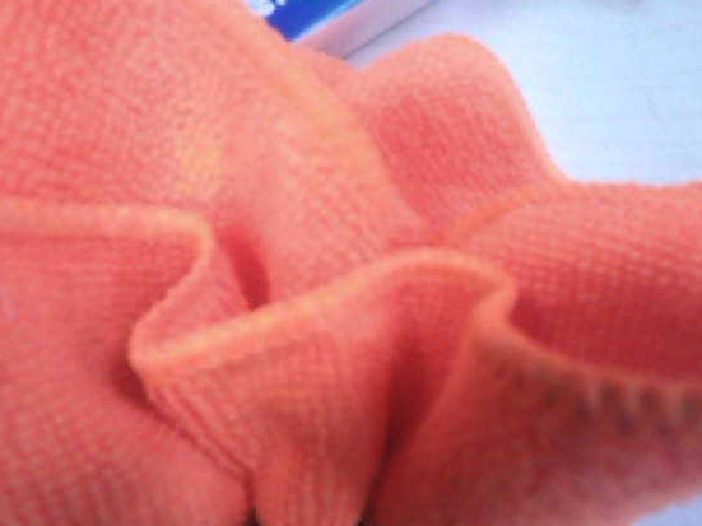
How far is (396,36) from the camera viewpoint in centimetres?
12.4

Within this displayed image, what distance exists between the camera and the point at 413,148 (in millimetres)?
94

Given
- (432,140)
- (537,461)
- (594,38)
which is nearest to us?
(537,461)

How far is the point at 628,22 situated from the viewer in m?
0.137

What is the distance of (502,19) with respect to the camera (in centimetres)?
13.0

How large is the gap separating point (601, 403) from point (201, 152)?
0.063 metres

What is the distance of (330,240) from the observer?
7.7 centimetres

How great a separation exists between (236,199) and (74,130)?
0.023m

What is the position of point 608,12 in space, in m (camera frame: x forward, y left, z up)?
(0.136, -0.061, 0.060)

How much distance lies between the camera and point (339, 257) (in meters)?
0.077

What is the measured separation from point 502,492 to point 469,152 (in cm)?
5.2

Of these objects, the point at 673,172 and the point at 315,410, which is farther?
the point at 673,172

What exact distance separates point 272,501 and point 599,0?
130 mm

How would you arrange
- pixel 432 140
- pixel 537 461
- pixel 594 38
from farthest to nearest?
pixel 594 38 > pixel 432 140 > pixel 537 461

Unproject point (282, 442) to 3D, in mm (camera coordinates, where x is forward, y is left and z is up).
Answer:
(78, 9, -24)

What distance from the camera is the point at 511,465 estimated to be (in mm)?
68

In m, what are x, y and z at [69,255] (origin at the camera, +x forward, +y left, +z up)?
(0.079, 0.037, 0.001)

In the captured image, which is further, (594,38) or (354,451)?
(594,38)

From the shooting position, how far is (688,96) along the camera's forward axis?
138 millimetres

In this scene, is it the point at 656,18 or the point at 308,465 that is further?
the point at 656,18

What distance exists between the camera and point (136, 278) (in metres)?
0.083

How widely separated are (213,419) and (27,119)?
0.047 meters

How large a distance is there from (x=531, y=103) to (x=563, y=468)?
89 millimetres
